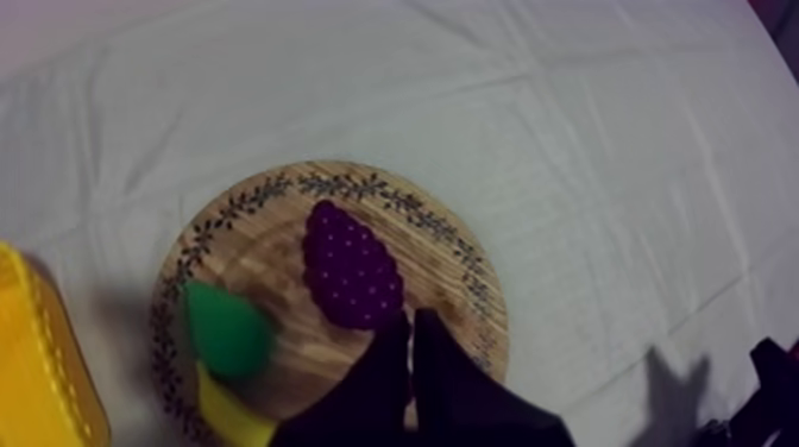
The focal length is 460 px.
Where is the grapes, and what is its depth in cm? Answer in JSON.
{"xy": [348, 266], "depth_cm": 36.5}
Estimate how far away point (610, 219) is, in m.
0.486
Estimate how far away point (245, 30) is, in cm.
45.2
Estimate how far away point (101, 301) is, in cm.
35.7
